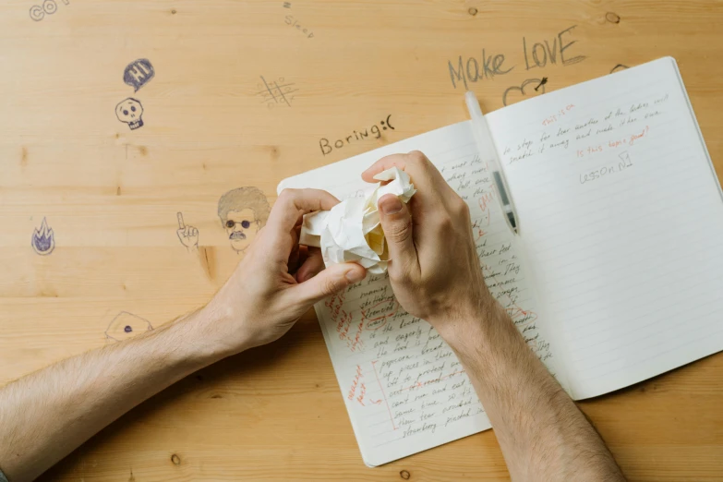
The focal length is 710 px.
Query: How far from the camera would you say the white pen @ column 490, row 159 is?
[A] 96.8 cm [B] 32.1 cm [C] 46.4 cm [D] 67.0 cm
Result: [D]
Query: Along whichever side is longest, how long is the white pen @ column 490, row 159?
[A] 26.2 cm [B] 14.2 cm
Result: [B]
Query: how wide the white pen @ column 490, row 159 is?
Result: 1.3 cm
